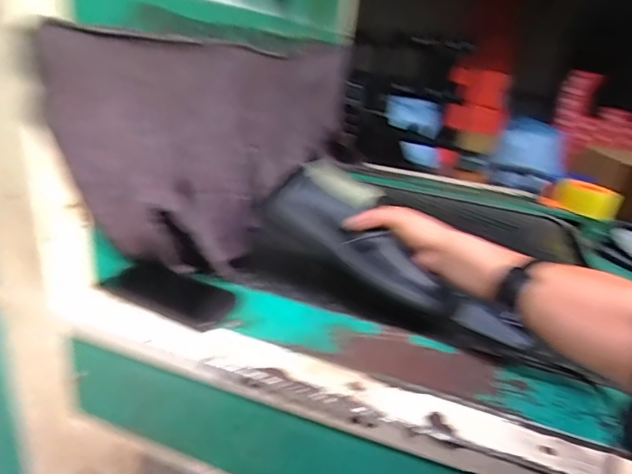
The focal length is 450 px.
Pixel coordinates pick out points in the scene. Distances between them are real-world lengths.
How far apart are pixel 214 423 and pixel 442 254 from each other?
0.325 metres

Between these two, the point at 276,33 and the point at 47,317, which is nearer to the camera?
the point at 47,317

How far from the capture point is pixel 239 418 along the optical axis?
0.469 meters

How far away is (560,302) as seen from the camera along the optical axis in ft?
1.453

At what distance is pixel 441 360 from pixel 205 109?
478 millimetres

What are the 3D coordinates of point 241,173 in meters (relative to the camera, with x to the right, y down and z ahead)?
(-0.126, -0.109, 0.759)

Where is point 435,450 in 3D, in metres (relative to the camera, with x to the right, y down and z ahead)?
(0.106, 0.190, 0.397)

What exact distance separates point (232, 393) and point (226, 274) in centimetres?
18.5

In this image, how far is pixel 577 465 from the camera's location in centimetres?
37.9

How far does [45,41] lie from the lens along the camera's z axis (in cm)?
40.9

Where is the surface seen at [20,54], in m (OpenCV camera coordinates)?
(-0.267, -0.165, 0.403)

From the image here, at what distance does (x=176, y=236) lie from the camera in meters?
0.564

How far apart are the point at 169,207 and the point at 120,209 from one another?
0.058m

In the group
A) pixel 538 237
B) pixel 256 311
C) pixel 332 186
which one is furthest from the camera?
pixel 538 237

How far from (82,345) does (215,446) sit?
0.189 metres

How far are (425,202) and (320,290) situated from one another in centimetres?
62.7

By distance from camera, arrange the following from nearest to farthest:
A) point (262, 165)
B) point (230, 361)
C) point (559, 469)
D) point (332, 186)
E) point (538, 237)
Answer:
point (559, 469) < point (230, 361) < point (332, 186) < point (262, 165) < point (538, 237)

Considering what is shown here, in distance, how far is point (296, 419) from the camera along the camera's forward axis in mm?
439

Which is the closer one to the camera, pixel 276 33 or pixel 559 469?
pixel 559 469

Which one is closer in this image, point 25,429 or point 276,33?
point 25,429

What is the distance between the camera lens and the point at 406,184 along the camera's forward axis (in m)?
1.247

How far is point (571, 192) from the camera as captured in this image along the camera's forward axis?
1.175 metres

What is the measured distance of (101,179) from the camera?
19.42 inches
